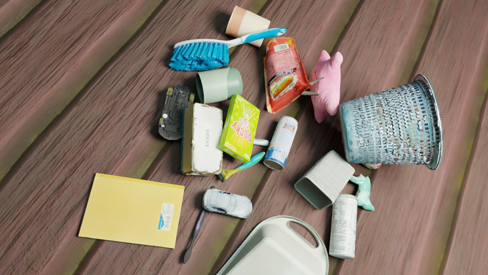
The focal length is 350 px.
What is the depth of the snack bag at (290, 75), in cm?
92.5
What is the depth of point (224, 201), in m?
0.802
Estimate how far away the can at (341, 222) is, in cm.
84.4
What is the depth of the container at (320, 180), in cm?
86.4
